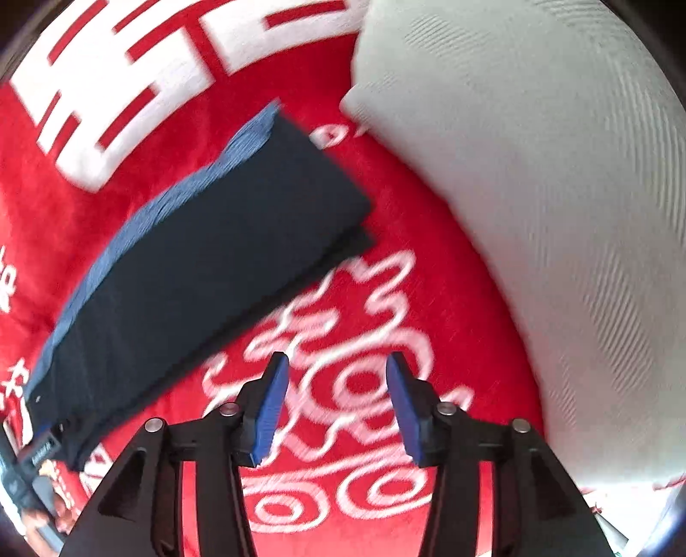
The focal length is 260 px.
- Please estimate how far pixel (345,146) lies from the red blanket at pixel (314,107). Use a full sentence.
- Between pixel (345,146) and the red blanket at pixel (314,107), the distance is 5.2 centimetres.
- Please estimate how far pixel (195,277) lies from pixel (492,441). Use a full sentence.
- Between pixel (195,277) and pixel (492,441), the distance is 19.0 centimetres.
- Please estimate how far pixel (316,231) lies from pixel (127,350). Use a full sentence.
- Between pixel (316,231) and pixel (127,350), the distance is 18.2 centimetres.
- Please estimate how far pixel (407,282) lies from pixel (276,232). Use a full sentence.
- Between pixel (407,282) and pixel (276,232), the distance is 8.6 centimetres.
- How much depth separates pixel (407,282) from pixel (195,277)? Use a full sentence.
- Relative to pixel (407,282), pixel (195,277) is further back by 2.2 centimetres.
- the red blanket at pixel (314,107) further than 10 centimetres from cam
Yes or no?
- yes
